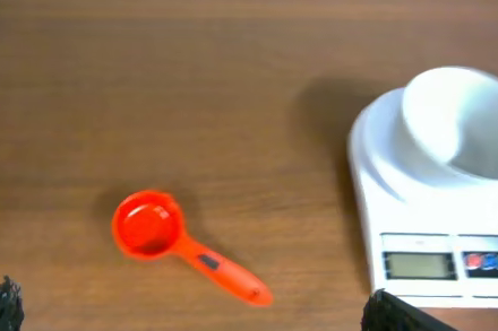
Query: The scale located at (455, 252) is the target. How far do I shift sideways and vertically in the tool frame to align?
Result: right by 0.231 meters / down by 0.131 meters
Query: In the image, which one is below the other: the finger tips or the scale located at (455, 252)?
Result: the finger tips
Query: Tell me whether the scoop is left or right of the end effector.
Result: left
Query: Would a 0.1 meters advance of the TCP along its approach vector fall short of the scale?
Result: yes
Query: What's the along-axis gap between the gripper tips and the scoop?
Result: about 0.204 meters
